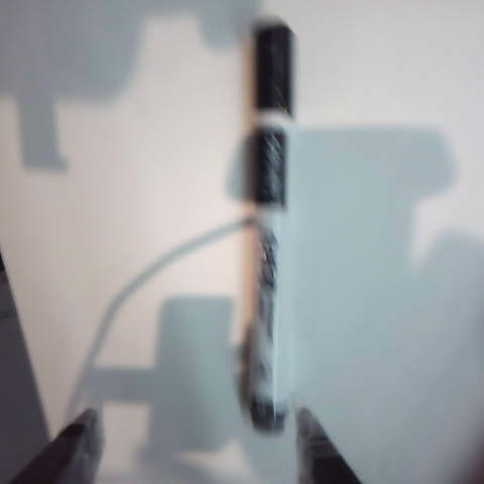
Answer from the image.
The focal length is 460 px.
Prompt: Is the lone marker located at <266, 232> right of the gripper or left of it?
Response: right

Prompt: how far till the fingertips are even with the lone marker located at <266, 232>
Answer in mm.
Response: 89

